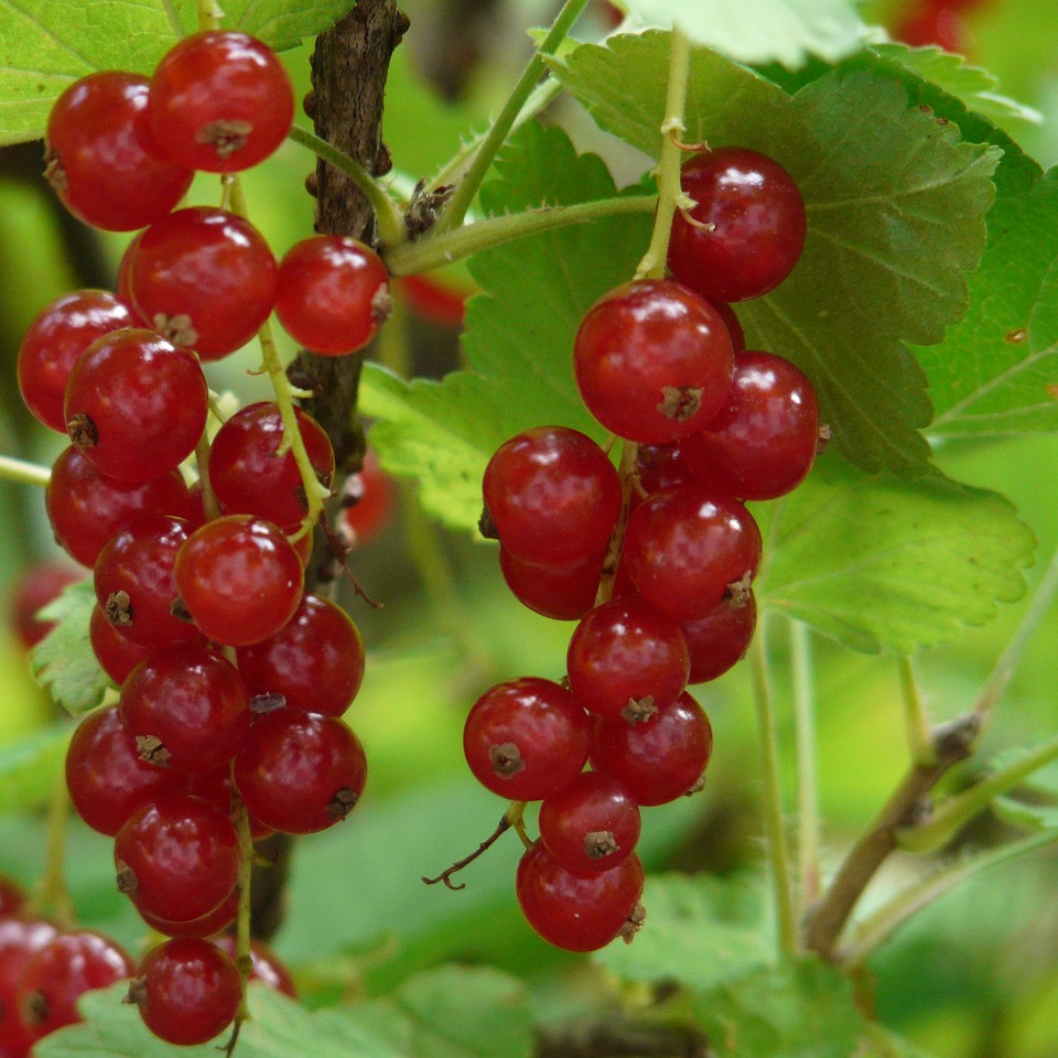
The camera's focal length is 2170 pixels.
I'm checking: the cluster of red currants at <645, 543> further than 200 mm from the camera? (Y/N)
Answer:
N
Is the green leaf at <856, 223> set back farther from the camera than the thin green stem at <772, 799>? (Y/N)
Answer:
N
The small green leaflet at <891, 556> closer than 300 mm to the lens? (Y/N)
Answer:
Y
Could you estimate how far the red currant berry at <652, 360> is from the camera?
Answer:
11.9 cm
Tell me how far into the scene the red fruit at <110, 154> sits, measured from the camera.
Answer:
12.2 cm
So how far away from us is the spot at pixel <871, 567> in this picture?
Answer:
15.7 cm
